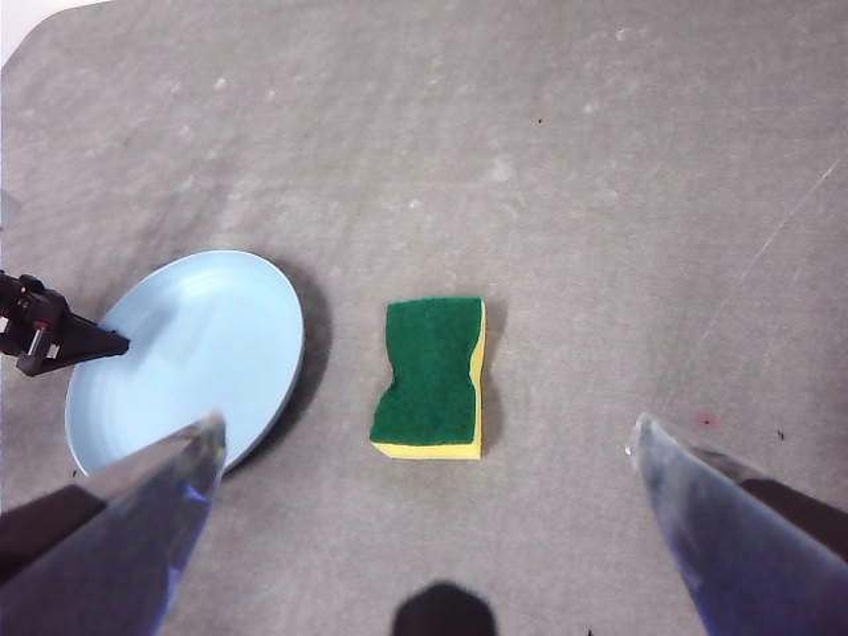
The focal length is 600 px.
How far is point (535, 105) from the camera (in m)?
0.502
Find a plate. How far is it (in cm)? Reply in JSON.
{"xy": [210, 323], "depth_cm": 49.2}
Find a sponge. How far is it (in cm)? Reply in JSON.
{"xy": [428, 418], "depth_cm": 36.0}
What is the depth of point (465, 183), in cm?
48.5
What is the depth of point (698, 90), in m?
0.455
